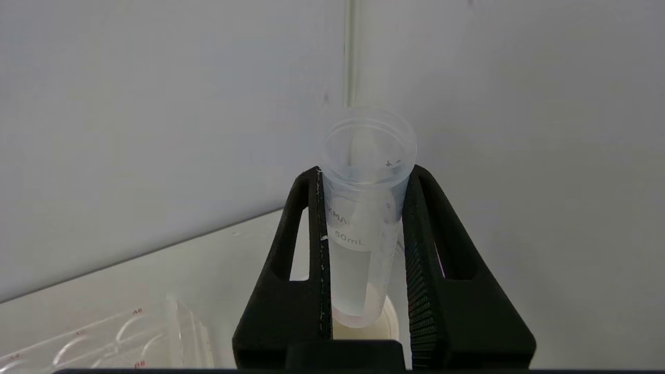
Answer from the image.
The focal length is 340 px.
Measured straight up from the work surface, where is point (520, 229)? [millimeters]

approximately 153 mm

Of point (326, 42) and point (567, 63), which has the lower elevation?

point (326, 42)

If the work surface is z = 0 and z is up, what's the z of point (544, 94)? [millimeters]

approximately 221 mm

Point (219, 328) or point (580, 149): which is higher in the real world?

point (580, 149)

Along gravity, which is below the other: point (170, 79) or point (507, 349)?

point (170, 79)

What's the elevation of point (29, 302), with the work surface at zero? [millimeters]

approximately 0 mm

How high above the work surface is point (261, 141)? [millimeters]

approximately 93 mm

